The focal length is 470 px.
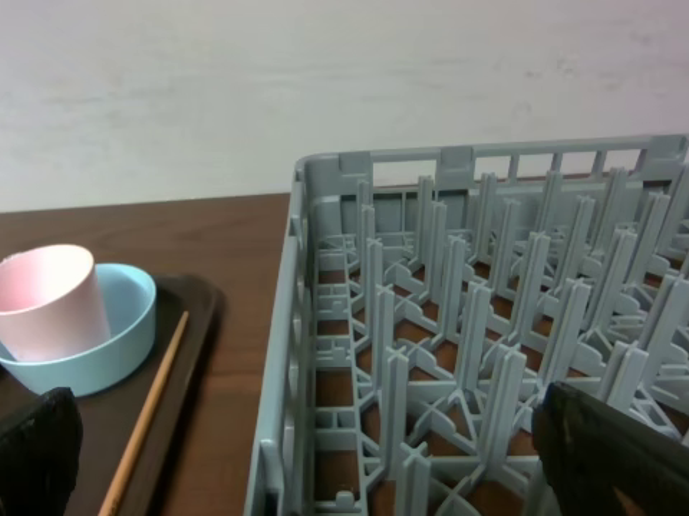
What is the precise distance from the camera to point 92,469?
0.26 metres

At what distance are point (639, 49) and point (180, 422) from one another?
2.012 ft

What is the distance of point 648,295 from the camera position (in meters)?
0.38

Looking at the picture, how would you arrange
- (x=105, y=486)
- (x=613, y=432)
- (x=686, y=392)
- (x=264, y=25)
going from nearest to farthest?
(x=613, y=432) → (x=105, y=486) → (x=686, y=392) → (x=264, y=25)

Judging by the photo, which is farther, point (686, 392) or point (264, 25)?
point (264, 25)

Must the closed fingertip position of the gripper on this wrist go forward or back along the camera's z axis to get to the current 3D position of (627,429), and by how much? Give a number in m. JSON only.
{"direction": "back", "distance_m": 0.017}

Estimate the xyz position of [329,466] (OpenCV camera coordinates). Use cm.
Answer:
(-0.9, 11.7, 26.0)

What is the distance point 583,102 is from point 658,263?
25.9cm

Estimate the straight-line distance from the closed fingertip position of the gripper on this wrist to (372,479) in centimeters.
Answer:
17.4

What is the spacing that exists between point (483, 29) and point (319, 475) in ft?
1.62

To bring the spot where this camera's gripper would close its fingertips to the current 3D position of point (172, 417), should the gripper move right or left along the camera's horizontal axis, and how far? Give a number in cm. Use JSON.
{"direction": "left", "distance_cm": 10.2}

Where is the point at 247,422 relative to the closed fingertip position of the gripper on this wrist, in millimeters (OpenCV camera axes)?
(-53, 71, 199)

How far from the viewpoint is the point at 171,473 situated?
26.2 centimetres

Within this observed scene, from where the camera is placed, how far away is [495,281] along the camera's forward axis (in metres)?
0.40

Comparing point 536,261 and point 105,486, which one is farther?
point 536,261

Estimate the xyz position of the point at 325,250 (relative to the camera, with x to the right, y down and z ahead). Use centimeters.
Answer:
(-2.0, -0.8, 45.7)

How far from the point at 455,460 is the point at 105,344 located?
22.4 cm

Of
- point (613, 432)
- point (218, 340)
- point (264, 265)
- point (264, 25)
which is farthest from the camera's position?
point (264, 25)

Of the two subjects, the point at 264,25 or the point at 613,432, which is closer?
the point at 613,432

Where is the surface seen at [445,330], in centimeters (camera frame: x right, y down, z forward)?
(7.2, 5.2, 34.5)

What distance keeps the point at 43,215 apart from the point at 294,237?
1.521 feet

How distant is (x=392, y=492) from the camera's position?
0.818 feet

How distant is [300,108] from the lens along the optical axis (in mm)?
558

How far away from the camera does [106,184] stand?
58.7cm

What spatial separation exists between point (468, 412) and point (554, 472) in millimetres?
200

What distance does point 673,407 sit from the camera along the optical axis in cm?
29.7

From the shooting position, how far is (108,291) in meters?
0.37
